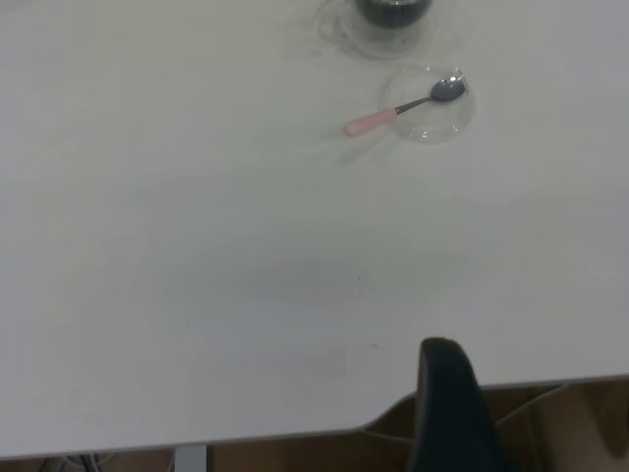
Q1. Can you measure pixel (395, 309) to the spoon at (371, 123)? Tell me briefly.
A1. A string stretched from pixel (395, 309) to the spoon at (371, 123) would measure 0.184 m.

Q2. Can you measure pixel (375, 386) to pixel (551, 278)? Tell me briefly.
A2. A string stretched from pixel (375, 386) to pixel (551, 278) would measure 0.173 m.

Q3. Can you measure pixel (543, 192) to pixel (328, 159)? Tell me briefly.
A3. A string stretched from pixel (543, 192) to pixel (328, 159) would measure 0.192 m.

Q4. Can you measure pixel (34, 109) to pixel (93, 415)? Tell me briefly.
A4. A string stretched from pixel (34, 109) to pixel (93, 415) would measure 0.298 m.

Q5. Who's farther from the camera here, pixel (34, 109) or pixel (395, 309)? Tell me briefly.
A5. Depth comparison of pixel (34, 109) and pixel (395, 309): the farther is pixel (34, 109).

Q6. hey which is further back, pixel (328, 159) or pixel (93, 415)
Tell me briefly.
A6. Between pixel (328, 159) and pixel (93, 415), the more distant from the lens is pixel (328, 159).

